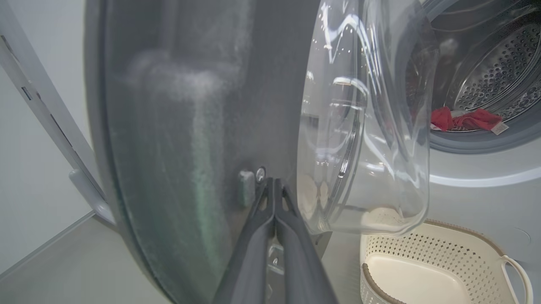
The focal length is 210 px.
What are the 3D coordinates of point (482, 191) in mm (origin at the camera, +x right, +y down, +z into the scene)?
(446, 89, 415)

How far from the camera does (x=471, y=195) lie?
1.403 feet

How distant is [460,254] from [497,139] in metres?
0.260

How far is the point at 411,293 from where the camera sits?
44.8 centimetres

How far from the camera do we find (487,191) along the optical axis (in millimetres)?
410

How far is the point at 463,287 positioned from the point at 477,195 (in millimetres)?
211

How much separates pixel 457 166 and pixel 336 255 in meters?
0.351

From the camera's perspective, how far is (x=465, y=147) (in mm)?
407

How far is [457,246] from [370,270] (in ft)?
0.640

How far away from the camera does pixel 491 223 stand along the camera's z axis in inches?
17.19

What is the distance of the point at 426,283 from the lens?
0.461 metres

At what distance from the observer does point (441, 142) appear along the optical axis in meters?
0.428

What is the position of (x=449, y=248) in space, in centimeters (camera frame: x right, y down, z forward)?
(40.6, 22.3, 45.1)

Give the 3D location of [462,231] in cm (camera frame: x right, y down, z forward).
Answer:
(41.4, 17.6, 42.8)

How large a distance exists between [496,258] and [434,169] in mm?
206

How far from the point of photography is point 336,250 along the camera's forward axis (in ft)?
1.833

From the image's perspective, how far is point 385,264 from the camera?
19.70 inches

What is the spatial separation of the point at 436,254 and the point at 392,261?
0.325ft
